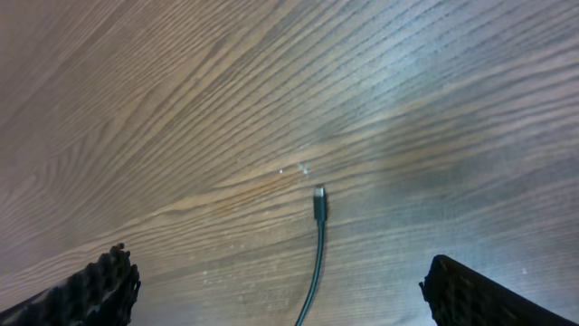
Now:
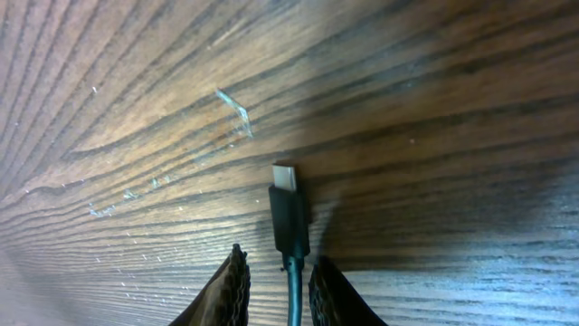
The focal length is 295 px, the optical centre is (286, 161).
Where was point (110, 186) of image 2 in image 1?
[226, 205]
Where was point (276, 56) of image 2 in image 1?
[320, 153]
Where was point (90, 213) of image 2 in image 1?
[203, 223]
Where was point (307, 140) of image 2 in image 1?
[327, 179]
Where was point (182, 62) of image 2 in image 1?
[285, 152]
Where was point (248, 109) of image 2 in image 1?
[307, 169]
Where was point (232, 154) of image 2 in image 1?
[298, 185]
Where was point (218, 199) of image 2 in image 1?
[288, 205]
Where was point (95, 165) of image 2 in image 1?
[221, 194]
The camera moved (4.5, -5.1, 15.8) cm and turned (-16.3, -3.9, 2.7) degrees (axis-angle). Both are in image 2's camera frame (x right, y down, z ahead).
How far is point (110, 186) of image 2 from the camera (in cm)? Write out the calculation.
Same point in image 1: (226, 205)
Lens distortion: small
Corrected for the turn = (226, 205) rotated by (16.3, 3.9, -2.7) degrees = (247, 123)
Parallax in x = 247 - 110 = 137 px
Pixels from centre = 247 - 286 = -39 px
Depth = (focal length * move right - pixels from centre * move ahead) / parallax = (295 * 4.5 - (-39) * 15.8) / 137 = (1327.5 - (-616.2)) / 137 = 1943.7 / 137 = 14.2 cm
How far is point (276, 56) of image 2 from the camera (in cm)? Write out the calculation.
Same point in image 1: (320, 153)
Lens distortion: small
Corrected for the turn = (320, 153) rotated by (16.3, 3.9, -2.7) degrees = (340, 63)
Parallax in x = 340 - 276 = 64 px
Pixels from centre = 340 - 286 = 54 px
Depth = (focal length * move right - pixels from centre * move ahead) / parallax = (295 * 4.5 - 54 * 15.8) / 64 = (1327.5 - 853.2) / 64 = 474.3 / 64 = 7.4 cm
